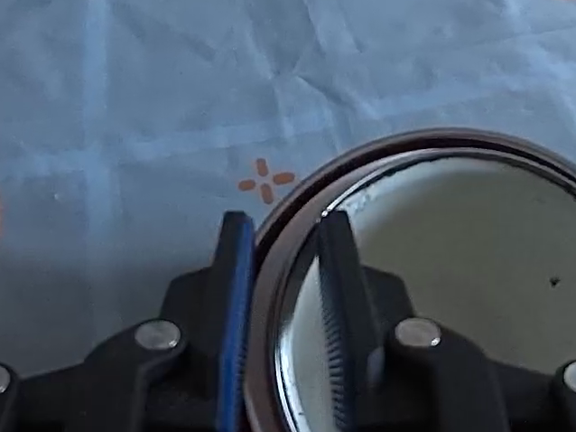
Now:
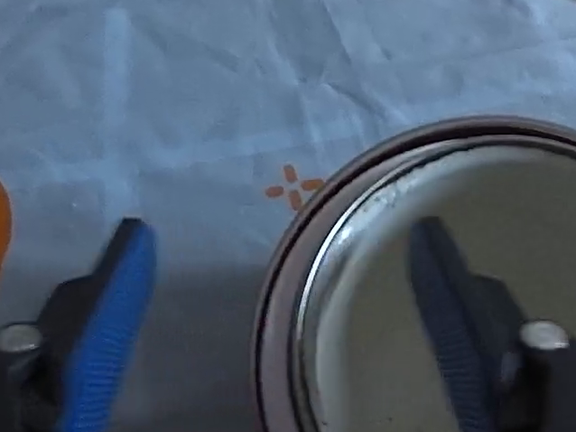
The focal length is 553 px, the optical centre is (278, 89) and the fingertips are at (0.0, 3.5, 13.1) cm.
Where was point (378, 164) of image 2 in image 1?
[350, 171]
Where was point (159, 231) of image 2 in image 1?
[137, 221]
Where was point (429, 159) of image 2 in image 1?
[396, 168]
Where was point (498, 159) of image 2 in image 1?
[459, 170]
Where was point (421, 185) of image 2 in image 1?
[388, 192]
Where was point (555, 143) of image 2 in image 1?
[511, 155]
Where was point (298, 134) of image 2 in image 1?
[271, 126]
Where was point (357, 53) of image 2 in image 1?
[330, 45]
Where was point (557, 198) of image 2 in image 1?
[511, 211]
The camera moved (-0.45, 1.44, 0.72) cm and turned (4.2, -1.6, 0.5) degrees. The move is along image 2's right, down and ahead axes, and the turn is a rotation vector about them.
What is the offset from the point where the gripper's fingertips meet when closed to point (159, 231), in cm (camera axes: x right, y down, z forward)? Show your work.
Match in image 1: (137, 221)
Lens distortion: small
Without the rotation = (137, 221) rotated by (-4.2, 1.6, -0.5) degrees = (152, 265)
Disparity in y = 265 - 231 = 34 px
Pixels from centre = 265 - 89 = 176 px
Depth = (focal length × move down - pixels from centre × move ahead) / disparity = (553 × 1.44 - 176 × 0.72) / 34 = (796.32 - 126.72) / 34 = 669.6 / 34 = 19.7 cm
Right of the camera ≈ -4.4 cm
Down from the camera ≈ 5.3 cm
From the fingertips = (right, down, depth) - fingertips = (-4.4, 5.3, 19.7) - (0.0, 3.5, 13.1) = (-4.4, 1.8, 6.6) cm
If I closed now, would that point be between the fingertips? no
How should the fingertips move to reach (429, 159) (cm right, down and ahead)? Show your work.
Match in image 1: (396, 168)
Lens distortion: small
Without the rotation = (396, 168) rotated by (-4.2, 1.6, -0.5) degrees = (415, 209)
Disparity in y = 209 - 159 = 50 px
Pixels from centre = 209 - 89 = 120 px
Depth = (focal length × move down - pixels from centre × move ahead) / disparity = (553 × 1.44 - 120 × 0.72) / 50 = (796.32 - 86.4) / 50 = 709.92 / 50 = 14.2 cm
Right of the camera ≈ 4.0 cm
Down from the camera ≈ 1.9 cm
From the fingertips = (right, down, depth) - fingertips = (4.0, 1.9, 14.2) - (0.0, 3.5, 13.1) = (4.0, -1.6, 1.1) cm
If I closed now, would that point be between the fingertips? maybe
